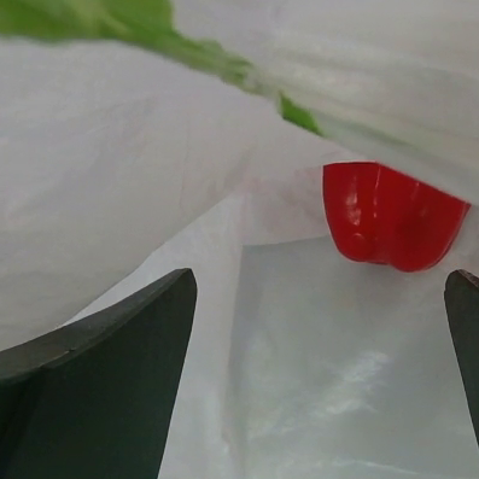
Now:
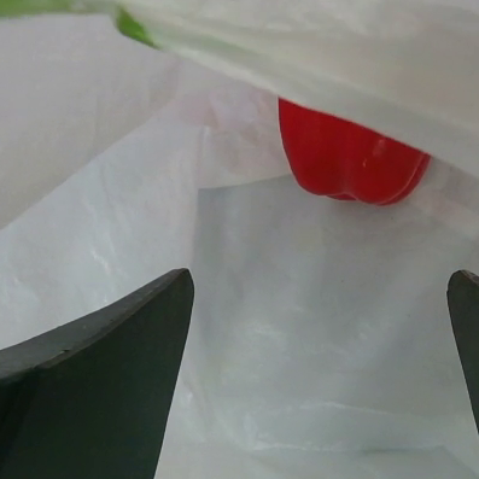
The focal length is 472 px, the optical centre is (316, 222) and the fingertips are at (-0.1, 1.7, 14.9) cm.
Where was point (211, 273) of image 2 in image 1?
[250, 330]
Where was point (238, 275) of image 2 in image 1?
[275, 333]
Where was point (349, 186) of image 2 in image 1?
[380, 250]
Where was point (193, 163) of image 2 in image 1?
[235, 222]
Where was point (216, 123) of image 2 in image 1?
[258, 187]
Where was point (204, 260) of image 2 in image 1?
[244, 316]
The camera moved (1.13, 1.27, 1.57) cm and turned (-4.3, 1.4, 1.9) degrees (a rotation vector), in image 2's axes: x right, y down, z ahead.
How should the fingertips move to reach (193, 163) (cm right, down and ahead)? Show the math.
Match in image 1: (235, 222)
Lens distortion: small
With the camera's turn undone = (235, 222) rotated by (4.3, -1.4, -1.9) degrees = (222, 189)
Disparity in x = 222 - 193 = 29 px
Pixels from centre = 222 - 316 = -94 px
Depth = (focal length × move right - pixels from centre × move ahead) / disparity = (472 × 1.13 - (-94) × 1.57) / 29 = (533.36 - (-147.58)) / 29 = 680.94 / 29 = 23.5 cm
Right of the camera = (x - centre x) × depth / focal length = (193 - 316) × 23.5 / 472 = -6.1 cm
Down from the camera = (y - centre y) × depth / focal length = (163 - 222) × 23.5 / 472 = -2.9 cm
Offset = (right, down, depth) - fingertips = (-6.1, -2.9, 23.5) - (-0.1, 1.7, 14.9) = (-6.0, -4.6, 8.6) cm
Between the fingers? no
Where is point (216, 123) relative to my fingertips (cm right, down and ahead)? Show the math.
Match in image 1: (258, 187)
Lens distortion: small
With the camera's turn undone = (258, 187) rotated by (4.3, -1.4, -1.9) degrees = (244, 153)
Disparity in y = 153 - 123 = 30 px
Pixels from centre = 153 - 222 = -69 px
Depth = (focal length × move down - pixels from centre × move ahead) / disparity = (472 × 1.27 - (-69) × 1.57) / 30 = (599.44 - (-108.33)) / 30 = 707.77 / 30 = 23.6 cm
Right of the camera = (x - centre x) × depth / focal length = (216 - 316) × 23.6 / 472 = -5.0 cm
Down from the camera = (y - centre y) × depth / focal length = (123 - 222) × 23.6 / 472 = -5.0 cm
Offset = (right, down, depth) - fingertips = (-5.0, -5.0, 23.6) - (-0.1, 1.7, 14.9) = (-4.9, -6.7, 8.7) cm
Between the fingers? no
